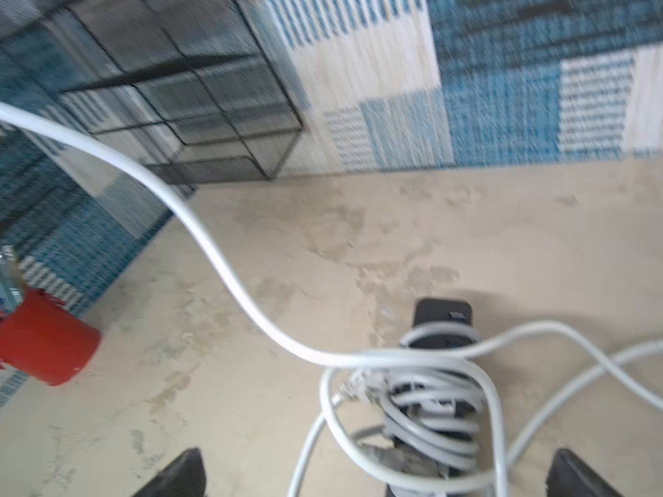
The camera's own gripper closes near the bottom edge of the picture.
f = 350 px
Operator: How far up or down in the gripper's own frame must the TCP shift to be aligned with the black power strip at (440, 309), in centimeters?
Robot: 7.4cm down
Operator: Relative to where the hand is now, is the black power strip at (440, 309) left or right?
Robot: right
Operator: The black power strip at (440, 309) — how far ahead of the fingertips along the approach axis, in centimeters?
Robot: 19.7cm
